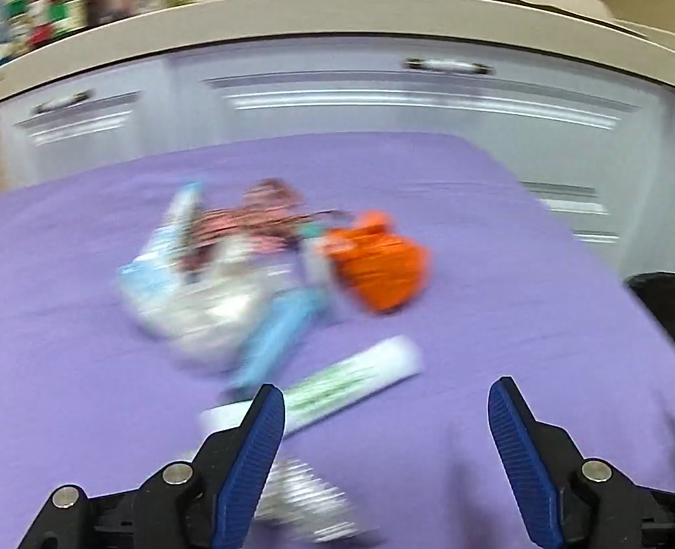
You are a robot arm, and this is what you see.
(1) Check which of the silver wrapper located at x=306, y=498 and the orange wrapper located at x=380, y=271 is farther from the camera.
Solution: orange wrapper
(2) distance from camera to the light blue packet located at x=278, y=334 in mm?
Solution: 196
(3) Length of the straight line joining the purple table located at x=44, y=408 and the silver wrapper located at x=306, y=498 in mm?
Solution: 153
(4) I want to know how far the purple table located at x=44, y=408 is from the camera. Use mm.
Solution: 171
